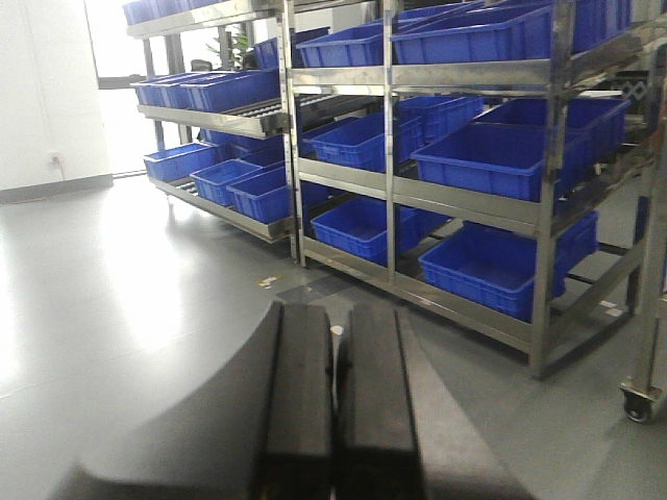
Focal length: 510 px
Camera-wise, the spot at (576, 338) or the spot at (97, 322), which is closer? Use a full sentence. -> Comparing how far the spot at (576, 338) and the spot at (97, 322) are from the camera, the nearer is the spot at (576, 338).
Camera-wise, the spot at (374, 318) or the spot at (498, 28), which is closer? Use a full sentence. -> Comparing how far the spot at (374, 318) and the spot at (498, 28) are from the camera, the nearer is the spot at (374, 318).
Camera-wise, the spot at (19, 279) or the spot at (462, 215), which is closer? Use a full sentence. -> Comparing how far the spot at (19, 279) and the spot at (462, 215) are from the camera, the nearer is the spot at (462, 215).
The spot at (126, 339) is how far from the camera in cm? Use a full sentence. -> Looking through the camera, the spot at (126, 339) is about 209 cm away.
